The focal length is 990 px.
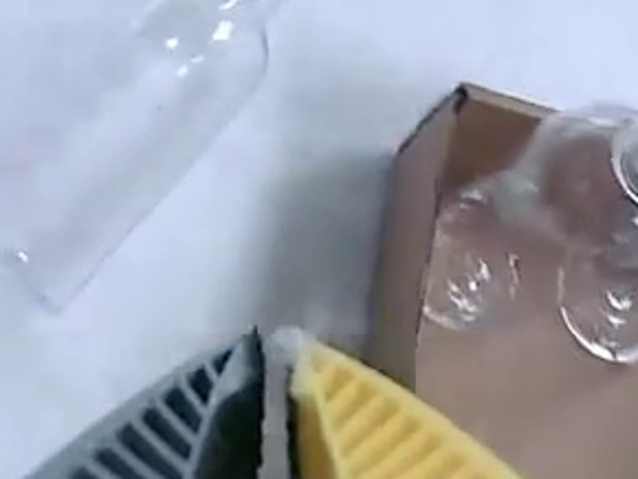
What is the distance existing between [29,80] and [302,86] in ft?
0.258

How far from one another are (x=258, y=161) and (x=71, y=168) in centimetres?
5.3

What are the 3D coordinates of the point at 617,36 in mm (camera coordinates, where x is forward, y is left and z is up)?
(323, -99, 67)

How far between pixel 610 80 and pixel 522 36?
3.2 centimetres

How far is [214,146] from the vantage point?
0.946 feet

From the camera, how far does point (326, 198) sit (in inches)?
11.42

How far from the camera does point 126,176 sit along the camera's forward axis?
282 millimetres

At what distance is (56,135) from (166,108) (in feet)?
0.104

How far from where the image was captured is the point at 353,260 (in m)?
0.287

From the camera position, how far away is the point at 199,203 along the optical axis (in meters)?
0.283

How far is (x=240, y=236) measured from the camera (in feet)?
0.927

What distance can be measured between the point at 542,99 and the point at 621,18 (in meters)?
0.043

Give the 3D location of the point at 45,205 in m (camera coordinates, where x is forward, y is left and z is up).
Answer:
(0.274, 0.075, 0.009)

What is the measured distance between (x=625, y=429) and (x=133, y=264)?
6.03 inches

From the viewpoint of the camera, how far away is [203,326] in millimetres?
273

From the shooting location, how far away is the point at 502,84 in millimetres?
311

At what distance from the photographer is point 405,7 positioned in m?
0.311

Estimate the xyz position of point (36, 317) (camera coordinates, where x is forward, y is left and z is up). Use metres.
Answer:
(0.265, 0.074, -0.020)
